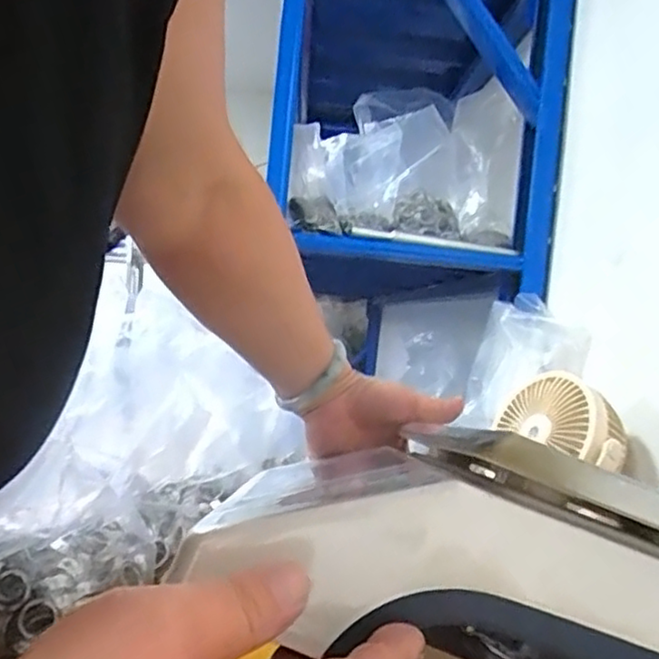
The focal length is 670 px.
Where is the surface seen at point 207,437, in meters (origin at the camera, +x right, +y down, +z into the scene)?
(-0.103, 0.092, 0.563)

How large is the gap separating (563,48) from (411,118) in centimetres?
22.5

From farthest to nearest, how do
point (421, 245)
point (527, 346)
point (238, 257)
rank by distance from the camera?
point (421, 245), point (527, 346), point (238, 257)

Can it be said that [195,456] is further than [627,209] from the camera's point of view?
No

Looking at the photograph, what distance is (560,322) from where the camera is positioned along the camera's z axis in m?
0.885

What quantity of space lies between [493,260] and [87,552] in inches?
27.60

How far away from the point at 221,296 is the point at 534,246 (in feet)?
1.985

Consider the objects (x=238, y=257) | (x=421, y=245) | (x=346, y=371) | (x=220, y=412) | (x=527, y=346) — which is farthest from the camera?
(x=421, y=245)

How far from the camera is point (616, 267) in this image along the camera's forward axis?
0.719m

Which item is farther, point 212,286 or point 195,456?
point 195,456

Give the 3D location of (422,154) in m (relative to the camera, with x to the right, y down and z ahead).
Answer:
(0.142, -0.267, 1.016)

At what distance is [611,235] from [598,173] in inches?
3.39

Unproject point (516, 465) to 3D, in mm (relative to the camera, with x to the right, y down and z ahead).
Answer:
(67, 49, 238)

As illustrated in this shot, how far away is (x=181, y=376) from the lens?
22.65 inches

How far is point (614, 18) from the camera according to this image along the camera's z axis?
0.787 m

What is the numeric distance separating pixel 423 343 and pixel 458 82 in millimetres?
685

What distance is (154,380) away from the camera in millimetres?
557

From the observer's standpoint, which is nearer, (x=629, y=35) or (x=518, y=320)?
(x=629, y=35)

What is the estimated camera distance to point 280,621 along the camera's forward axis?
0.190m

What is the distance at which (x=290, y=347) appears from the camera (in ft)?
1.532

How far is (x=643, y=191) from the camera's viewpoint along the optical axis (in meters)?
0.645

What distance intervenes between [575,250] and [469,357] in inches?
10.37

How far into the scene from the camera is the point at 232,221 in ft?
1.313
